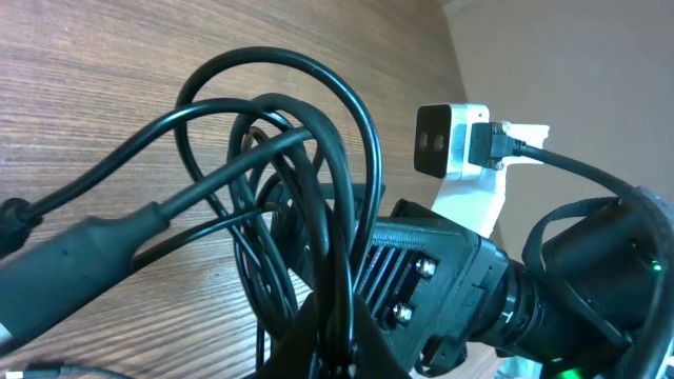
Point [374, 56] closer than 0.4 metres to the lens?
No.
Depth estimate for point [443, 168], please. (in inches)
Close to 7.4 inches.
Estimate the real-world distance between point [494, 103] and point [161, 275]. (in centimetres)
Somewhere around 75.9 centimetres.
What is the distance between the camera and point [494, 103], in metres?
The camera is 0.772 metres from point [494, 103].
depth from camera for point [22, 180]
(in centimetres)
Roughly 20.4 centimetres.
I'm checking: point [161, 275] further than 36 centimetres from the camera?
No.
